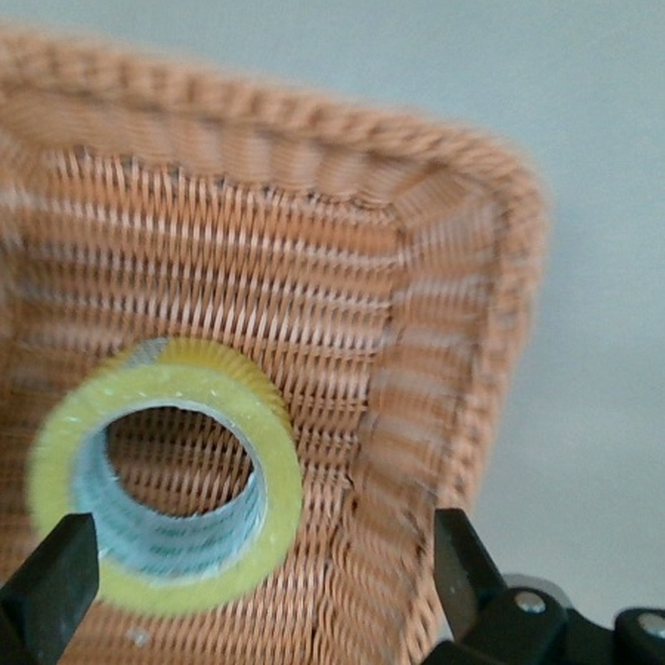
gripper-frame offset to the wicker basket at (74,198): 3.4 inches left, 3.9 inches up and 3.6 inches forward
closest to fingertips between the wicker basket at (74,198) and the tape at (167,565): the tape
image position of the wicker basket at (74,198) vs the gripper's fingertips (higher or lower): higher
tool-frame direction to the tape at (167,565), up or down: down
